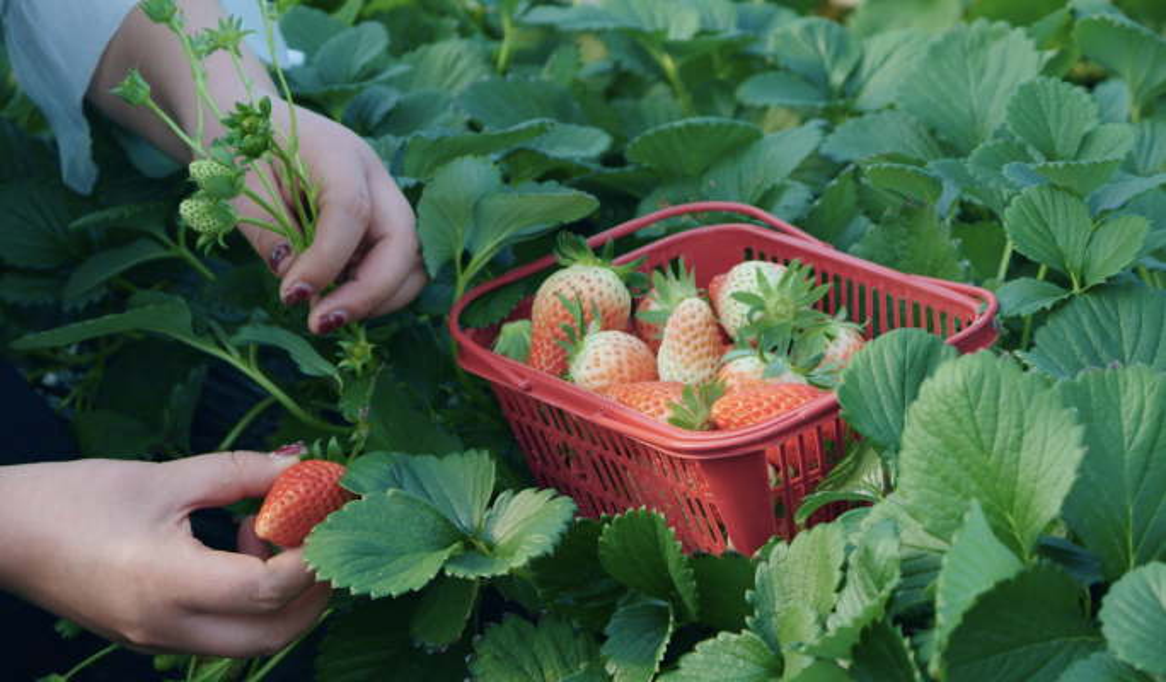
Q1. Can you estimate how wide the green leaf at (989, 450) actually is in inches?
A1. 3.2 inches

